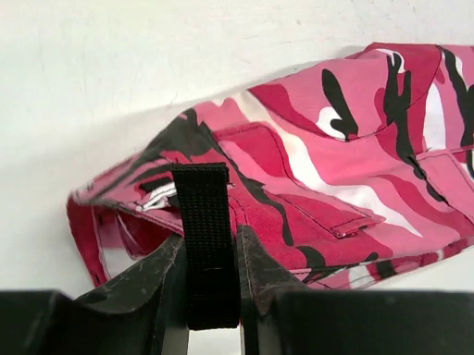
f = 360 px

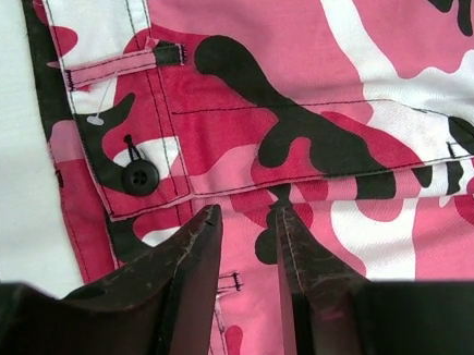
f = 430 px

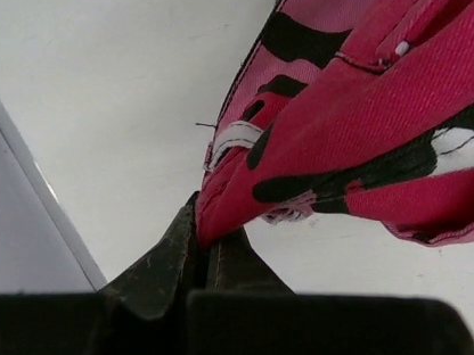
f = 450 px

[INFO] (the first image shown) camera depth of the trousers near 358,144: 36 cm.
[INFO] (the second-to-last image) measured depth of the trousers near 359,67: 23 cm.
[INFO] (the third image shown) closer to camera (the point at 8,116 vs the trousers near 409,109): The trousers near 409,109.
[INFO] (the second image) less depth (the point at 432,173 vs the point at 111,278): The point at 111,278.
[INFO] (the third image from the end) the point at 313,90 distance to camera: 34 cm.
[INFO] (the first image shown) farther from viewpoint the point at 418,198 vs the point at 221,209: The point at 418,198.
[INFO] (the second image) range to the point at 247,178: 22 cm.
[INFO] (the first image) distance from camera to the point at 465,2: 48 cm.
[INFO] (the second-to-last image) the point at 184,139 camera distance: 22 cm.
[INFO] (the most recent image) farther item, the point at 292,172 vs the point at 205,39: The point at 205,39.
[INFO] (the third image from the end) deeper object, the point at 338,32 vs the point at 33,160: The point at 338,32.
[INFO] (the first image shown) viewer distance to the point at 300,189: 32 cm.
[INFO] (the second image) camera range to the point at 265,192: 22 cm.
